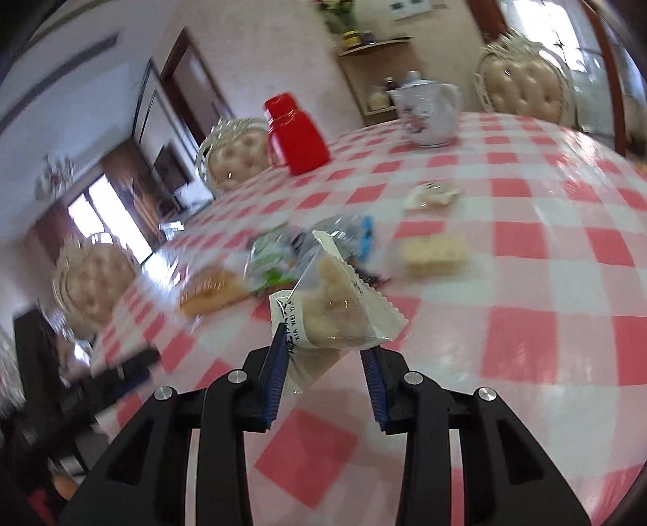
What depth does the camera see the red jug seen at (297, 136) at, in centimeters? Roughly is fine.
about 59 cm

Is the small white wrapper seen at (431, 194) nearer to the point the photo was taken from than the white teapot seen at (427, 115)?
yes

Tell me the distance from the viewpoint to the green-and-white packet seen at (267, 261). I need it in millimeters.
about 248 mm

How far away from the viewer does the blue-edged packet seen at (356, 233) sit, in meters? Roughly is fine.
about 0.25 m

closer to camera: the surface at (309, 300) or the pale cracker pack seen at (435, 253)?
the surface at (309, 300)

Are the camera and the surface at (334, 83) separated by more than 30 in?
yes

